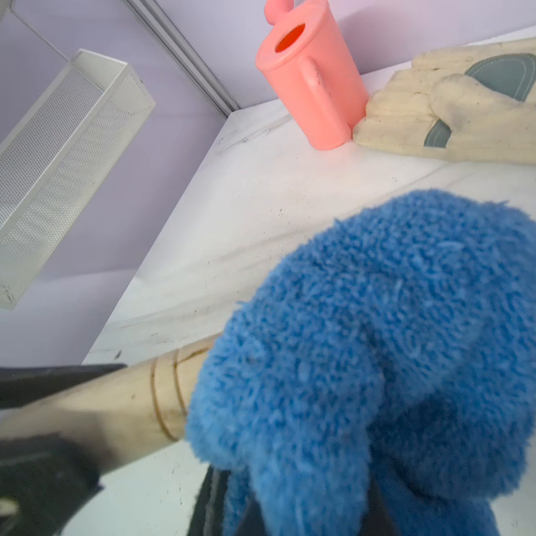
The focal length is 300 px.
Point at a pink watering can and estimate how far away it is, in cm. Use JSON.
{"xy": [306, 65], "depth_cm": 29.0}
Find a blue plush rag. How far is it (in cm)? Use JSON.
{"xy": [369, 328], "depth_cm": 5.7}
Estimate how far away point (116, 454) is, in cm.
7.9
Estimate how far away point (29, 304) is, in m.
0.483
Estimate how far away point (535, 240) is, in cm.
6.4
